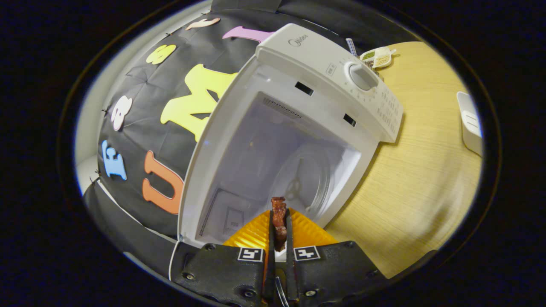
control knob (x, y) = column 360, row 76
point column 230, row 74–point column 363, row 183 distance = 24.9 in
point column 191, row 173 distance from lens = 4.8 in
